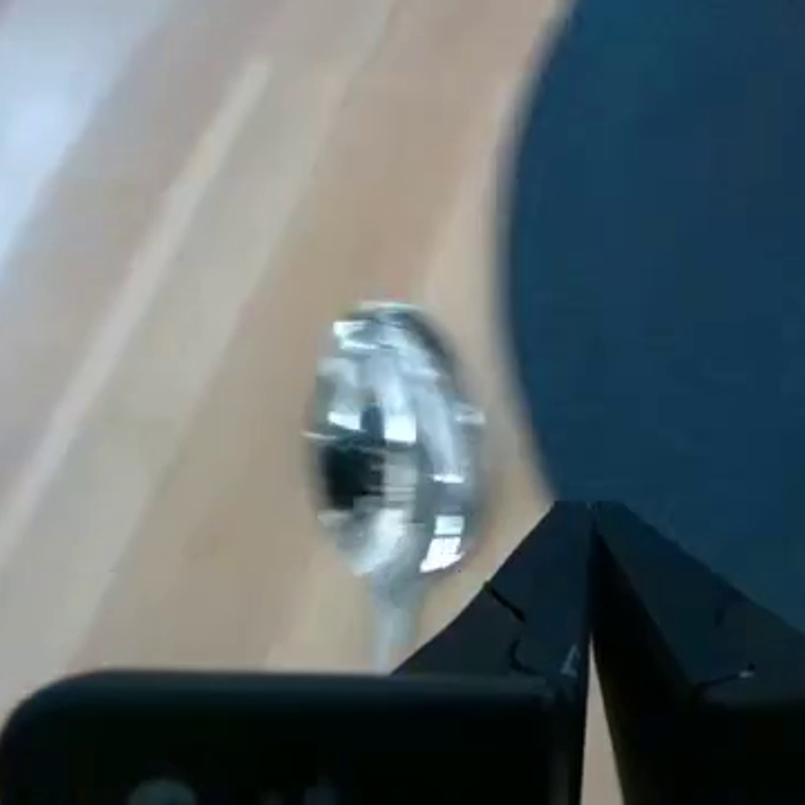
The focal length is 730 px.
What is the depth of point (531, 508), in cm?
17.2
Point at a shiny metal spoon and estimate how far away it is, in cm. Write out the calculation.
Position in the image: (394, 421)
Endpoints: (318, 496), (477, 470)
Apparent size = sqrt((477 - 318)^2 + (496 - 470)^2) = 161 px
Actual size: about 4.1 cm
Distance = focal length * actual size / apparent size = 730 * 4.1 / 161 = 18.6 cm
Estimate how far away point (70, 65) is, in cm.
27.0
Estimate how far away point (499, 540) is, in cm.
17.1
